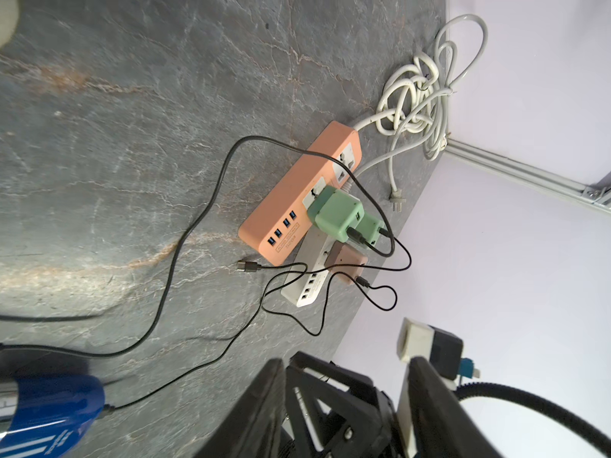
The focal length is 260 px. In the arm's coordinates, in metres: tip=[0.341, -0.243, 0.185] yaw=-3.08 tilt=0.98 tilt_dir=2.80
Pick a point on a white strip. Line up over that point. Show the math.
White strip: at (39, 441)
Spot straight below the gripper: (130, 194)
Gap right in the image ≈ -0.111 m
Gap up in the image ≈ -0.083 m
Image right, in the arm's axes = (cos(yaw), sin(yaw)) = (cos(-3.08), sin(-3.08)) = (-0.998, -0.062)
Image up, in the arm's axes = (-sin(yaw), cos(yaw)) = (0.062, -0.998)
Move = gap right · image right + gap up · image up = -0.111 · (-0.998, -0.062) + (-0.083) · (0.062, -0.998) = (0.106, 0.090) m
New position = tip + move = (0.341, -0.243) + (0.106, 0.090) = (0.447, -0.153) m
Distance to move = √(0.106² + 0.090²) = 0.139 m
Lined up to begin with (within 0.02 m)? 0.139 ≥ 0.02, so no
